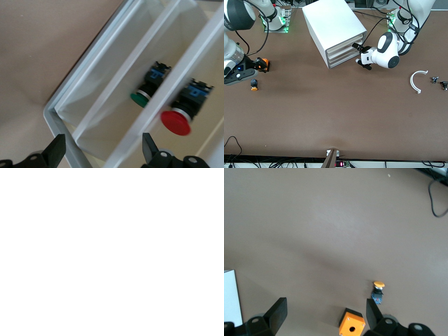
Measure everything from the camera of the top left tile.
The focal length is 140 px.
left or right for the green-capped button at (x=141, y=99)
Right, as far as I can tell.
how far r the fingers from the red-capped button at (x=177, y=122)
9 centimetres from the fingertips.
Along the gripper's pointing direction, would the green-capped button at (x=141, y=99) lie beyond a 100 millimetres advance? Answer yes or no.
No
